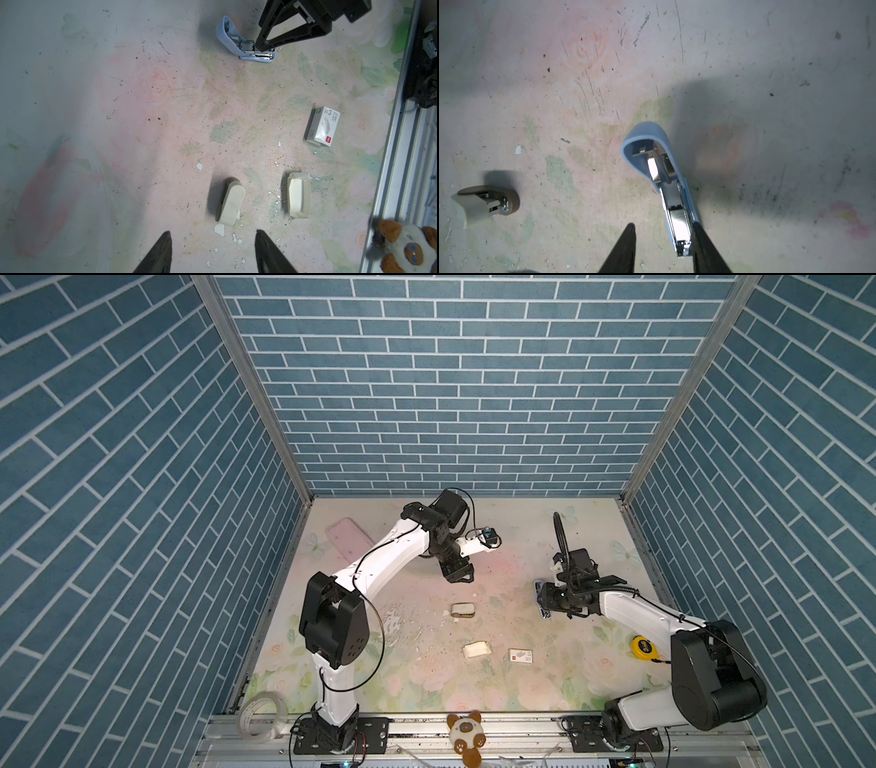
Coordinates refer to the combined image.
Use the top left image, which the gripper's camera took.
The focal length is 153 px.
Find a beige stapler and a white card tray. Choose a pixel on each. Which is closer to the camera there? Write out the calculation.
Beige stapler: at (230, 203), depth ~ 21.3 cm
White card tray: at (298, 195), depth ~ 25.1 cm
Depths: 21.3 < 25.1
Closer to the camera: beige stapler
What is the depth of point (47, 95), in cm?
23.7
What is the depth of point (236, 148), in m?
0.252
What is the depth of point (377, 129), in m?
0.267
